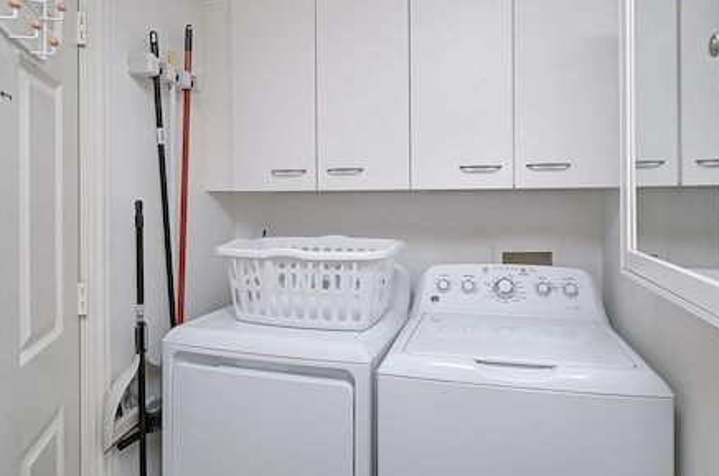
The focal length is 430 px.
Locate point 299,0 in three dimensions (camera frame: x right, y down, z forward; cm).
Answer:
(-25, -101, 175)

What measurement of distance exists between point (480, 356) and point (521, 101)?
940 millimetres

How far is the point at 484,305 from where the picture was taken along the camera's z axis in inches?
67.6

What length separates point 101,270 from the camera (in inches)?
56.7

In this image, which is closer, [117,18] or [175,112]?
[117,18]

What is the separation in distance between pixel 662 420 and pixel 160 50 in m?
2.03

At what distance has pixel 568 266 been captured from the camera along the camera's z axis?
6.23 feet

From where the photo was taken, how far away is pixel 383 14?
1653mm

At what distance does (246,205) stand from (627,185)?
175cm

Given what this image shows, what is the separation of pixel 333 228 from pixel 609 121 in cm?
130

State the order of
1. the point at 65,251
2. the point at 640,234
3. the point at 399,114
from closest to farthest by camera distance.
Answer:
the point at 640,234 → the point at 65,251 → the point at 399,114

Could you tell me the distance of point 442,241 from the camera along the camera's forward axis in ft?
6.73

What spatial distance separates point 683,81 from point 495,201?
1180 mm

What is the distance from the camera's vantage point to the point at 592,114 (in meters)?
1.49

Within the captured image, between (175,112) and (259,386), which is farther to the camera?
(175,112)

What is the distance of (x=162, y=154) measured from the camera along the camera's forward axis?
5.35 feet

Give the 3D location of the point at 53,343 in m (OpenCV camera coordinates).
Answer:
(-0.83, 0.28, 1.25)

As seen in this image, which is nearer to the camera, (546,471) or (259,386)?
(546,471)

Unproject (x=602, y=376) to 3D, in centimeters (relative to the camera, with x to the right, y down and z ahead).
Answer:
(64, 36, 114)

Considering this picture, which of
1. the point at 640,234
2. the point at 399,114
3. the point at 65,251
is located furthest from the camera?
the point at 399,114

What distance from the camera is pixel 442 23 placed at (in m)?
1.59

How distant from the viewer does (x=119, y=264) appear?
4.98 ft

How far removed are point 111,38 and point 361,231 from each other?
1278mm
